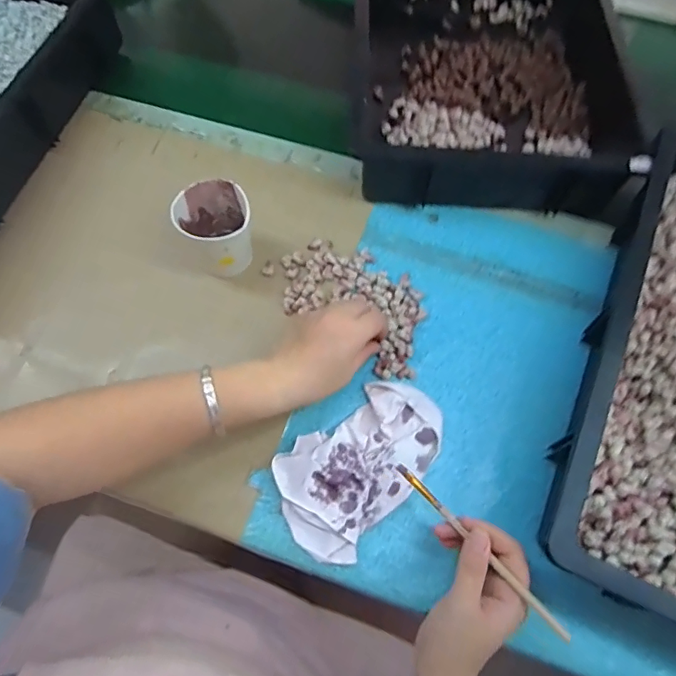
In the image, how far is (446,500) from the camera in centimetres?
44.5

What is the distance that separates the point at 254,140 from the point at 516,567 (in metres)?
0.537

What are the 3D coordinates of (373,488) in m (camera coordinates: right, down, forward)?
(0.031, 0.132, 0.440)

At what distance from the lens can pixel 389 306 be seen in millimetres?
515

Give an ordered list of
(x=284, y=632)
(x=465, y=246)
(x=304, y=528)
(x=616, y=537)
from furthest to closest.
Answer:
(x=465, y=246)
(x=284, y=632)
(x=304, y=528)
(x=616, y=537)

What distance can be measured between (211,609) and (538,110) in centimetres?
67.7

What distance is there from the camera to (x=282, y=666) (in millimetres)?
445

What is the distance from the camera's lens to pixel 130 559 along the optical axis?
0.505m

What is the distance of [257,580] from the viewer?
53.7cm

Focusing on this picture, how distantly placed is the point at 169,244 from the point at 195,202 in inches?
2.87

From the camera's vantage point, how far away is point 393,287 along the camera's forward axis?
1.713 ft

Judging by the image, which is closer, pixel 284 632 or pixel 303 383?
pixel 303 383

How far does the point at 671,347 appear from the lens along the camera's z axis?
1.550ft

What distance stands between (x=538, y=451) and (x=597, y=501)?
8.2 cm

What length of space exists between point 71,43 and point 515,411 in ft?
2.082

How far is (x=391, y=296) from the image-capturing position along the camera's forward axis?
518 millimetres

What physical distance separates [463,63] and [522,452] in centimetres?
51.2

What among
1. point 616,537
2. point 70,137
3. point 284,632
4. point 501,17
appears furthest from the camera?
point 501,17

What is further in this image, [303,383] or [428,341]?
[428,341]

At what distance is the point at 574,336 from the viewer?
50.5cm

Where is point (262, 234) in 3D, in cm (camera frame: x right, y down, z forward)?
(-8.4, -11.6, 55.7)

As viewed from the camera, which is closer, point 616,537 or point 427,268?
point 616,537

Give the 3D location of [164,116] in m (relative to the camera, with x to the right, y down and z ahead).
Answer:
(-0.223, -0.284, 0.642)
